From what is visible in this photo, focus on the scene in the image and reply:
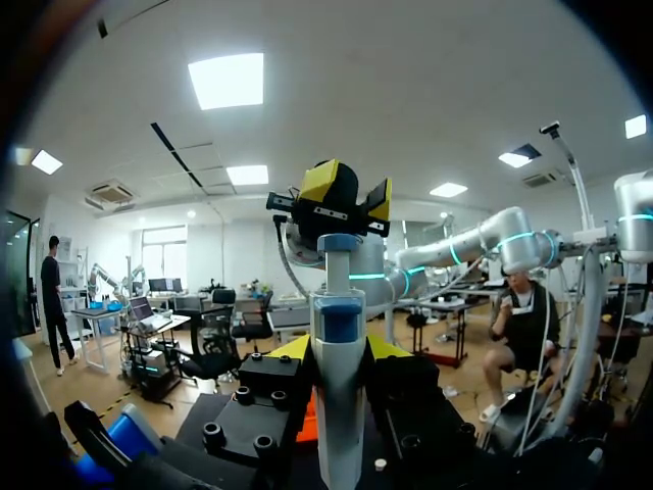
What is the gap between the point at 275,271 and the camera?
5014mm

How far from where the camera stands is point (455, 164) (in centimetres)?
283.0

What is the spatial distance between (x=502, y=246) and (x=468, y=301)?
1919 millimetres

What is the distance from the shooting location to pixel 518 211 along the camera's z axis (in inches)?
17.25

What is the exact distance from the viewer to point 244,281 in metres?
4.791

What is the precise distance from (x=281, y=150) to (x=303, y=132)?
456 millimetres

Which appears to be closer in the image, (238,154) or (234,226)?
(238,154)

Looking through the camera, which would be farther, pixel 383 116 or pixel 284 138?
pixel 284 138

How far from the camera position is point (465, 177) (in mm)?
3240

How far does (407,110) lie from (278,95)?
1.248m

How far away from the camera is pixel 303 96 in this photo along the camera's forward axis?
1.508 m

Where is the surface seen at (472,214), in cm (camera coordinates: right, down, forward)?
(388.7, -116.9, 526.4)

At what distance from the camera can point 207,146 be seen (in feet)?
6.358

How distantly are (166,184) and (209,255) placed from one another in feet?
8.116

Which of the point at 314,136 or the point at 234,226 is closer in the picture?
the point at 314,136

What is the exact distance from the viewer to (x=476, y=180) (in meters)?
3.336

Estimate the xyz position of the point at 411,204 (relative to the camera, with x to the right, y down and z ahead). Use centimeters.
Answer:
(172.0, -117.6, 470.5)

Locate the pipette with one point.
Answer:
(339, 387)
